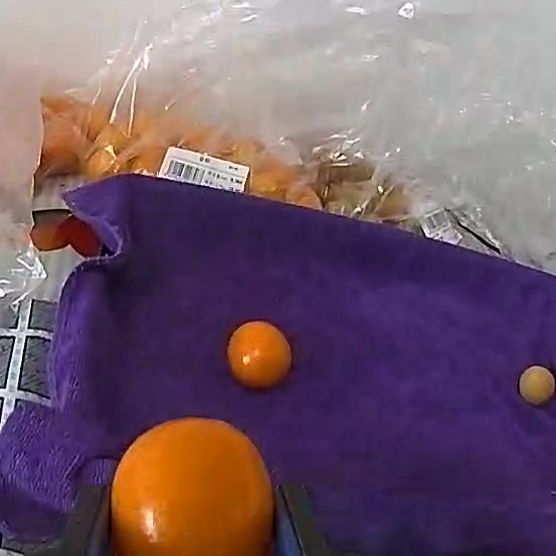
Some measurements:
direction to move the purple towel at (383, 332) to reach the small yellow-green fruit at (536, 384), left or right: right
Left/right direction to push the small orange fruit at (259, 354) to the small yellow-green fruit at (536, 384): right.
the on-screen vertical direction for getting the smooth orange fruit at (192, 523) to the purple towel at (383, 332) is up
With respect to the small yellow-green fruit at (536, 384), the smooth orange fruit at (192, 523) is positioned to the left in the frame.
The vertical direction in the picture that takes the small orange fruit at (259, 354) to the smooth orange fruit at (192, 523) is down.
